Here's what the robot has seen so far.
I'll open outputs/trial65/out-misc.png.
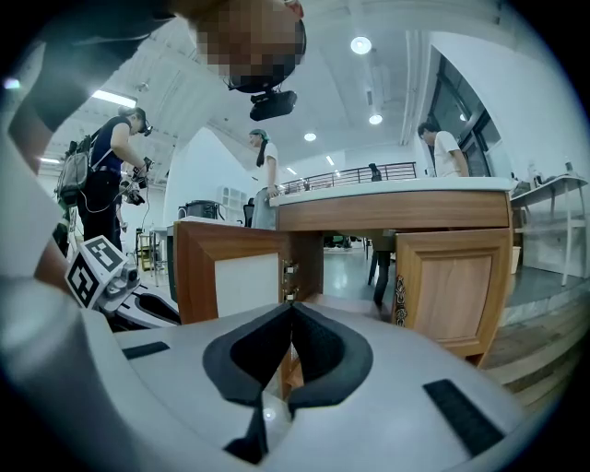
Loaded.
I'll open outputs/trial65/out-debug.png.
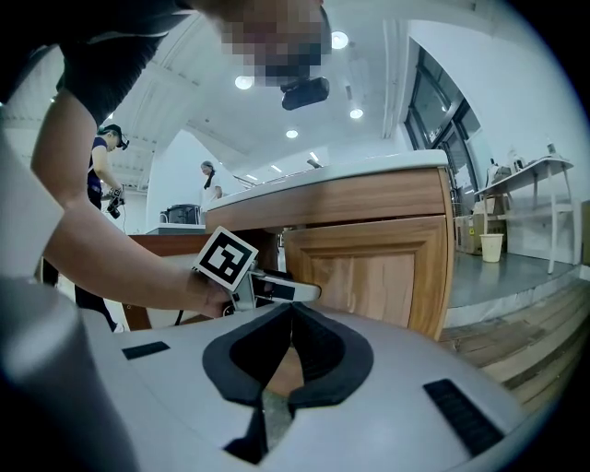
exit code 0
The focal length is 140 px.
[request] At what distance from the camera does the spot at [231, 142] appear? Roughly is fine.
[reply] It's 20 feet away.
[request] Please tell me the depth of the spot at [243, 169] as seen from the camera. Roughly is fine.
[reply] Depth: 25 feet.
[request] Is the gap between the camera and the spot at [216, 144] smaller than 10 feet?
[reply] nope
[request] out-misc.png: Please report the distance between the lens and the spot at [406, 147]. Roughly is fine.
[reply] Around 15 feet.
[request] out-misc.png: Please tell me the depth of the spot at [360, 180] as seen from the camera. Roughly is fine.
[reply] The camera is 18 feet from the spot at [360, 180].
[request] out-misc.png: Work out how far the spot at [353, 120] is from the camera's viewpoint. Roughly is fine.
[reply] I'd estimate 15 feet.
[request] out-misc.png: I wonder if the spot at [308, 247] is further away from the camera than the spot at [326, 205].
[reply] yep
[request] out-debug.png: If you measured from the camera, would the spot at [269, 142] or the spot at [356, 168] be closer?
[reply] The spot at [356, 168] is the nearer one.
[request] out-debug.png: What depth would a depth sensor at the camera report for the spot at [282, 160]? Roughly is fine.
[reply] 23 feet from the camera.
